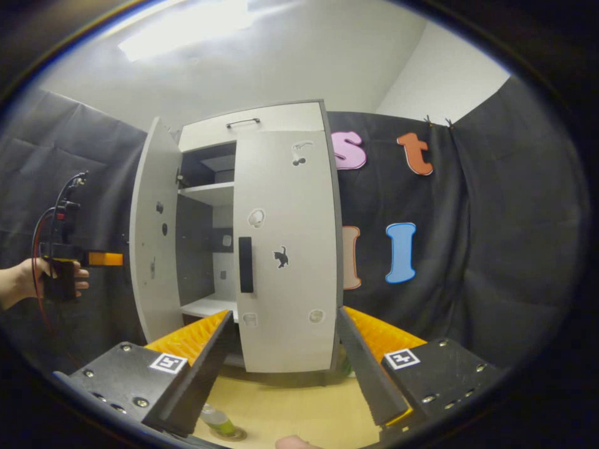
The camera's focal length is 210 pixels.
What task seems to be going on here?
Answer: A gripper seems to be being used to work with the cabinet, perhaps opening or closing its doors.
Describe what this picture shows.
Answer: A wide-angle view past two gripper jaws shows a white cabinet with stickers on it, dark cloth hung behind it with large colourful letters, and a hand holding a device at the left.
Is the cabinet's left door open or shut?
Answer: Open
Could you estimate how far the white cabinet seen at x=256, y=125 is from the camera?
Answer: 56.0 centimetres.
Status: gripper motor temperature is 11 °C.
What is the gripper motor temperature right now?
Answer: The gripper motor temperature is 11 °C.
